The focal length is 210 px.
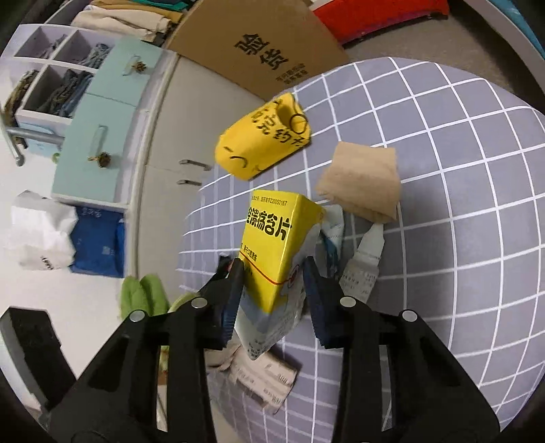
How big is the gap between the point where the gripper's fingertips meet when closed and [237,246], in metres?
0.124

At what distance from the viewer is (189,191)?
0.635m

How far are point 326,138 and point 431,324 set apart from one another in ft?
0.578

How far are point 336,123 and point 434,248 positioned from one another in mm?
133

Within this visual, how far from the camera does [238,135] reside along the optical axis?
0.627 feet

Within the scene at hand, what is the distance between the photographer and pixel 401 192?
0.131m

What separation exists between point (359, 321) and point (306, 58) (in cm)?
93.4

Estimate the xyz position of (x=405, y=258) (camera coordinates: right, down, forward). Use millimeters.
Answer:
(90, 34, 123)

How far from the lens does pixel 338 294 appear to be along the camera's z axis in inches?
3.20

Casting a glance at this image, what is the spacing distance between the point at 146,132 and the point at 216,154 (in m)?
0.515

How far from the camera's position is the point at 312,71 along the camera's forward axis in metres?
0.771

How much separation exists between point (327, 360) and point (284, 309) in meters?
0.097

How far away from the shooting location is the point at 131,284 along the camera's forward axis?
139 millimetres

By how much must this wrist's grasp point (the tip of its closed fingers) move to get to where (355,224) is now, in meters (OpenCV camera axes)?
(0.061, -0.025, 0.024)

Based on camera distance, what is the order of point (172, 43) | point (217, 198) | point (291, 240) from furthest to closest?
point (172, 43) → point (217, 198) → point (291, 240)

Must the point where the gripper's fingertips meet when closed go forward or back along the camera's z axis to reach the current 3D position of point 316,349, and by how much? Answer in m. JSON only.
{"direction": "forward", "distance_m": 0.026}

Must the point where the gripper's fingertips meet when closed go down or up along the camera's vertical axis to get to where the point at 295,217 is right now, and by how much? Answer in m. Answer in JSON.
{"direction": "up", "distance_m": 0.033}

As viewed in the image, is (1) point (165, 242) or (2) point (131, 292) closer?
(2) point (131, 292)

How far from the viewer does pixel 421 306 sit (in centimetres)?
10.7

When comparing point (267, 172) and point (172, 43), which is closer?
point (267, 172)

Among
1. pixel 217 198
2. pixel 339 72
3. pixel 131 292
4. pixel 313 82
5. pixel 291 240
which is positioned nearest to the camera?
pixel 291 240

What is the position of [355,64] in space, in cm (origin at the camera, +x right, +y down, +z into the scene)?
(8.1, -14.7, 16.3)

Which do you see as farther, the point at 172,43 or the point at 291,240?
the point at 172,43

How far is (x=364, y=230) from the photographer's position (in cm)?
14.7

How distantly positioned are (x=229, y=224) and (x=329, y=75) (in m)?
0.212

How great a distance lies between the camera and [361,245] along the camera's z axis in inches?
5.28

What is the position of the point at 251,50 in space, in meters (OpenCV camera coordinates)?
(-0.092, -0.626, 0.649)
